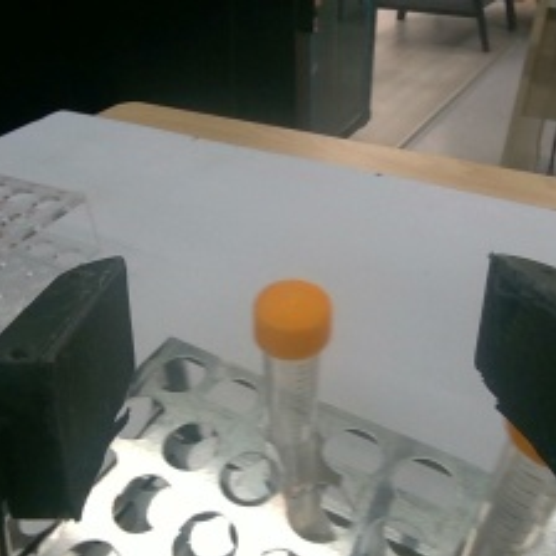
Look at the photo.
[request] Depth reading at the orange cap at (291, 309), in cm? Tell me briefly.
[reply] The orange cap at (291, 309) sits about 14.0 centimetres away.
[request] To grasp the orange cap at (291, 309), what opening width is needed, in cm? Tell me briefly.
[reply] It's about 1.8 centimetres across.
